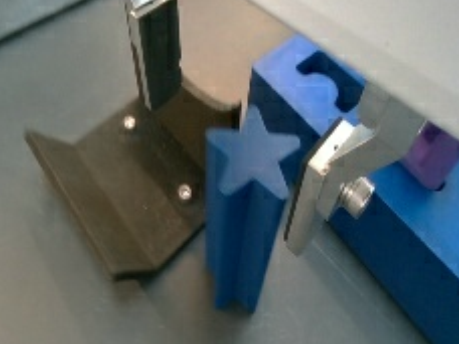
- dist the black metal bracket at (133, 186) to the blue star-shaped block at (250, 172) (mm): 136
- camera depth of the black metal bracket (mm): 248
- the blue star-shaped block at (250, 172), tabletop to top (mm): 99
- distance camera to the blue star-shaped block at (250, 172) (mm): 137
